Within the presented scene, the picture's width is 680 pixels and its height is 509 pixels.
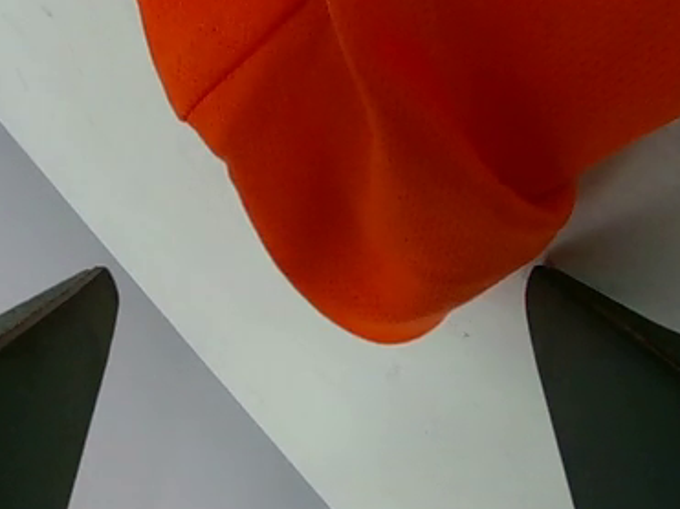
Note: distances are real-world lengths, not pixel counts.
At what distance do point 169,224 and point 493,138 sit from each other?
0.234m

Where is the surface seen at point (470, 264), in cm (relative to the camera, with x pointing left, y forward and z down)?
(-2.0, 11.4, 0.1)

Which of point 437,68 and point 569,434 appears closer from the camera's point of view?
point 437,68

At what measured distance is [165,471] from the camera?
46.1 cm

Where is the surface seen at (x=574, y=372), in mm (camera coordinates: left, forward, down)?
(-40, 124, 20)

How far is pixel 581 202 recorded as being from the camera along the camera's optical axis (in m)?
0.128

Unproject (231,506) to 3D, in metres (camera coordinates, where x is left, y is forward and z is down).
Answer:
(0.068, 0.463, 0.157)

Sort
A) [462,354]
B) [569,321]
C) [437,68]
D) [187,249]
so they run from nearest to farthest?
[437,68] → [569,321] → [462,354] → [187,249]

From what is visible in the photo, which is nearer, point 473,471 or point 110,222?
point 473,471

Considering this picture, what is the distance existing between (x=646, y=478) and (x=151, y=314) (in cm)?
42.4

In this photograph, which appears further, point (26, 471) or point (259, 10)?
point (259, 10)

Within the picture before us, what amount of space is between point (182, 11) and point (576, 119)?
0.278ft

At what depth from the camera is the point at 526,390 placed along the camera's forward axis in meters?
0.184

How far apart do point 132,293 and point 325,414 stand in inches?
8.61

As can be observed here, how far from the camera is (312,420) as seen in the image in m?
0.339

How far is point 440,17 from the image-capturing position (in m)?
0.097

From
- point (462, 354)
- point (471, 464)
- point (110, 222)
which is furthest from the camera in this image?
point (110, 222)

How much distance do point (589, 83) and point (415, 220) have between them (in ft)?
0.108

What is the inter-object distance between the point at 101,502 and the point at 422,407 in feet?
0.945

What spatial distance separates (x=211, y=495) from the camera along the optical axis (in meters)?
0.462

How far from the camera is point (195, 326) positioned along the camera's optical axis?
399 millimetres

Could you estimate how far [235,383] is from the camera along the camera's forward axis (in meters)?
0.411

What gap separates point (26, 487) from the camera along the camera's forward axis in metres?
0.107
